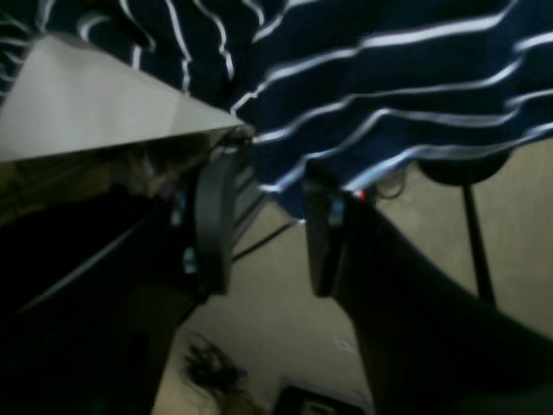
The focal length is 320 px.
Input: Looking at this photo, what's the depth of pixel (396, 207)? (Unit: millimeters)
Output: 990
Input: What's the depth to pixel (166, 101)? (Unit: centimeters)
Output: 23.5
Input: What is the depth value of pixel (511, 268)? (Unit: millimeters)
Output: 948
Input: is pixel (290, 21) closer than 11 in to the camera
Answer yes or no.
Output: Yes
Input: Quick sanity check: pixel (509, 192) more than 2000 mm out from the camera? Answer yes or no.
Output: No
